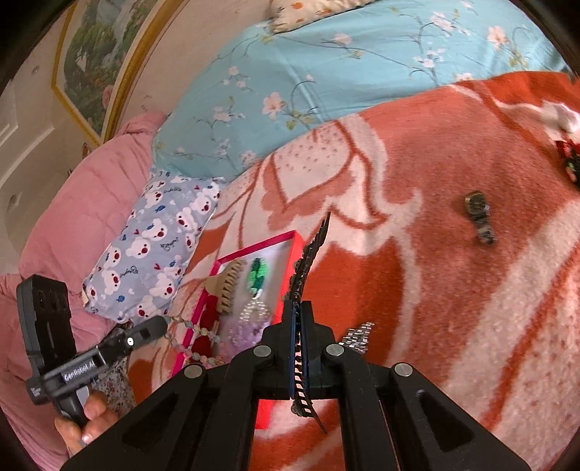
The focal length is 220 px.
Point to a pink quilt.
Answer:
(80,203)

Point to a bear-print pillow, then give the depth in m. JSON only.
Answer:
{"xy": [156, 243], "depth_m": 0.523}

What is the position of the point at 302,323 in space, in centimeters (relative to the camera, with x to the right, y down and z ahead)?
(0.3, 3.5, 10.1)

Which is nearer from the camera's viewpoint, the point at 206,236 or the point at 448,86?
the point at 448,86

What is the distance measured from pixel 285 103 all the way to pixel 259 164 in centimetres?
18.0

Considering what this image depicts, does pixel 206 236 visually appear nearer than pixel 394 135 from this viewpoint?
No

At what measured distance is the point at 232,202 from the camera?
1.976ft

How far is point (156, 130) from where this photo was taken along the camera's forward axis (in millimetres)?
702

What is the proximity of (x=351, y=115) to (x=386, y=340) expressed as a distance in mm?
396

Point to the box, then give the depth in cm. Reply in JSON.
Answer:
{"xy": [254, 248], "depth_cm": 40.1}

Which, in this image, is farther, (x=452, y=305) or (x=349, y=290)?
(x=349, y=290)

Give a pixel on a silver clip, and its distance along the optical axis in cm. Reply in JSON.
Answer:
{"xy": [357, 335], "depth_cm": 22.2}

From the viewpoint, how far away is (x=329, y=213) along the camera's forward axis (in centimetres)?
34.9

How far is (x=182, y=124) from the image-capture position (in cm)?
54.4

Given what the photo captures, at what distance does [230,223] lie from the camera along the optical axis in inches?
22.10

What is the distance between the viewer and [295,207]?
42.7 centimetres

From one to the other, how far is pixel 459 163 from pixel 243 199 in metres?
0.495

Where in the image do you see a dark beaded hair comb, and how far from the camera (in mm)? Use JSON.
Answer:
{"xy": [312, 250], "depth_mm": 146}

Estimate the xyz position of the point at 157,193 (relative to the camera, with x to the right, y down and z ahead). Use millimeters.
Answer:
(-422, -171, 582)

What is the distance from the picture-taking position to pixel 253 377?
0.213 feet

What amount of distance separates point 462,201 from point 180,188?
702mm

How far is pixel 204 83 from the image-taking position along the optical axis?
0.430 m

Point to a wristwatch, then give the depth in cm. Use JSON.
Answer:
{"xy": [479, 216], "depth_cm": 18.3}
